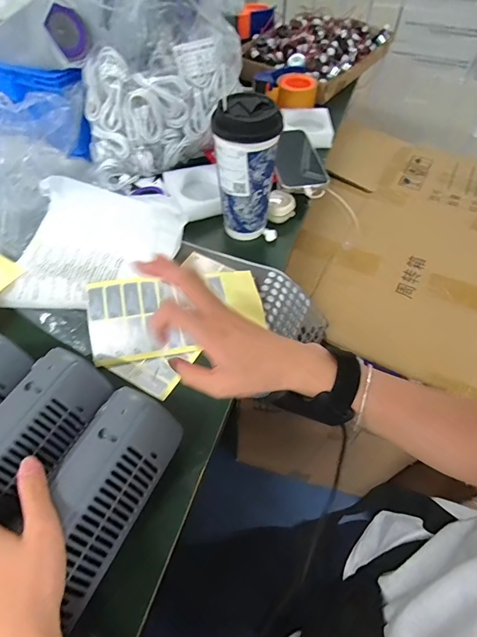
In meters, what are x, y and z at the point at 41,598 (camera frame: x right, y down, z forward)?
(-0.120, 0.170, 0.231)

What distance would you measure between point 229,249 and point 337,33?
743 mm

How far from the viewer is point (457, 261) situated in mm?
727

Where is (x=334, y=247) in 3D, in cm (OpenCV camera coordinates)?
(17.7, -13.1, 70.1)

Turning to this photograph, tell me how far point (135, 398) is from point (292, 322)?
25.2 cm

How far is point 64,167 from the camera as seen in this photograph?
63.6 cm

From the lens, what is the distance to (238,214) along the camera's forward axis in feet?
1.763

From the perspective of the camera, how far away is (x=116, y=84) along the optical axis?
537 mm

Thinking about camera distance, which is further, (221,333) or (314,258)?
(314,258)

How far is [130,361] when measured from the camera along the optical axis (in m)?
0.451

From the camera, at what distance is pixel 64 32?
0.534 m

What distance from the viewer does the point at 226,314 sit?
1.053 feet

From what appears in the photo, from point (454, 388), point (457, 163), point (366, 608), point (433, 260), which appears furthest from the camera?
point (457, 163)

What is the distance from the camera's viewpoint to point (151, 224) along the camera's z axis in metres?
0.521

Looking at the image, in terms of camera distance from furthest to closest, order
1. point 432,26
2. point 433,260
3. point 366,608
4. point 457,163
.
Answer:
point 432,26
point 457,163
point 433,260
point 366,608

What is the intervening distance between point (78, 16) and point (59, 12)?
0.097 ft

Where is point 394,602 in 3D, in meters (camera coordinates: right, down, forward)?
(0.149, 0.271, 0.364)

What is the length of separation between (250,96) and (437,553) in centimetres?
52.6

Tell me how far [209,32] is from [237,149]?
0.305 meters

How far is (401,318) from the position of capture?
60.6 centimetres

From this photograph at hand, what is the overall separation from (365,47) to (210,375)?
999 millimetres

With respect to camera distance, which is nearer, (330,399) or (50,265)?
(330,399)

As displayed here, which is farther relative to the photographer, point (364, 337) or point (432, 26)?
point (432, 26)
